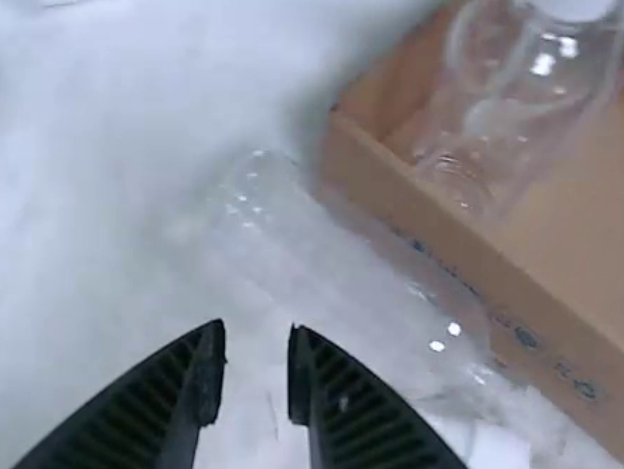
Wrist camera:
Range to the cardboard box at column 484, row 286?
199 mm
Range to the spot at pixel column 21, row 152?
256 mm
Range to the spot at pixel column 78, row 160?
257 mm
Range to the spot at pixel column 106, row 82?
277 mm
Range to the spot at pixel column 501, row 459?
211 mm
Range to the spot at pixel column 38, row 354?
218 mm
